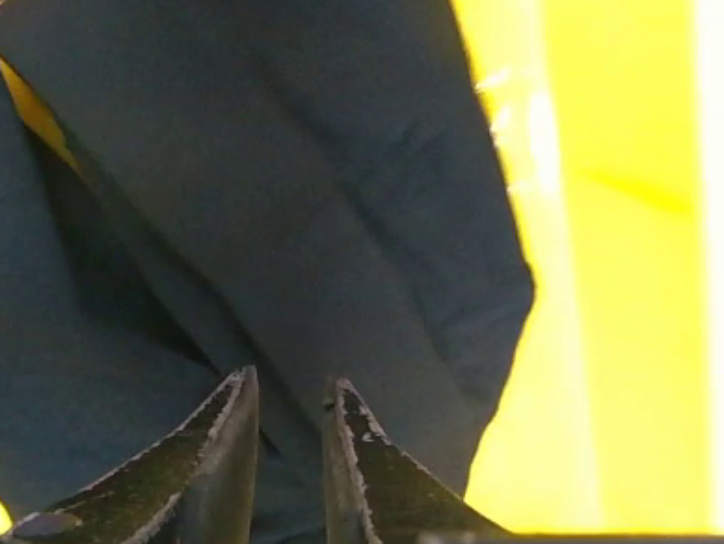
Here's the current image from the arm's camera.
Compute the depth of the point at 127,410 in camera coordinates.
186 mm.
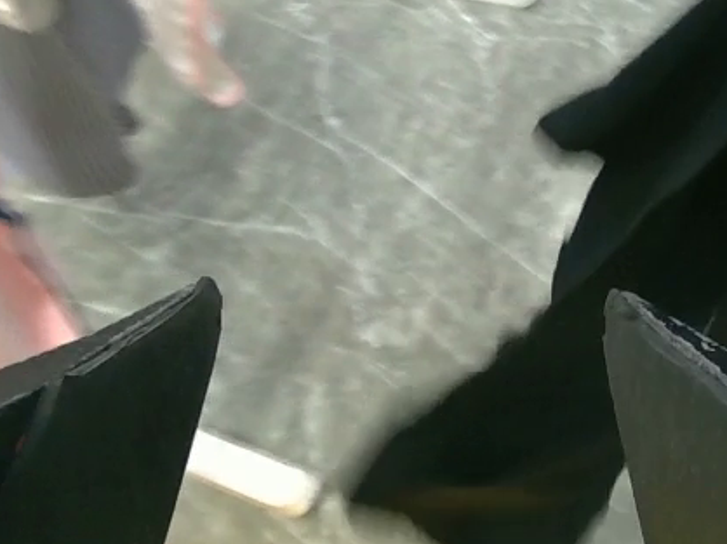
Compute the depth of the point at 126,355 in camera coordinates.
112 mm.
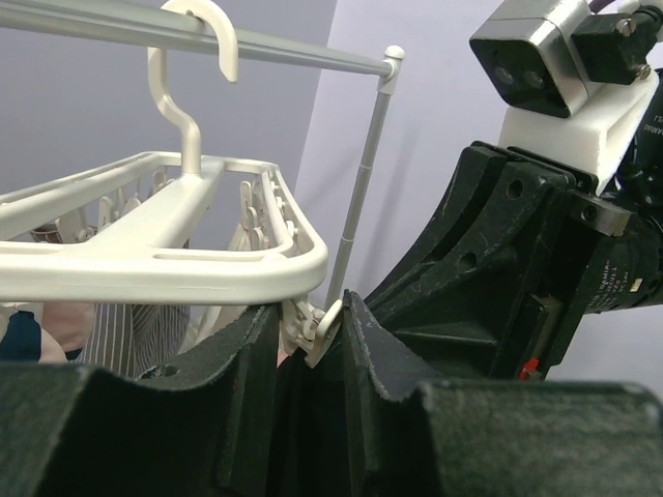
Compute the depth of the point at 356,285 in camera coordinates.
972 mm.
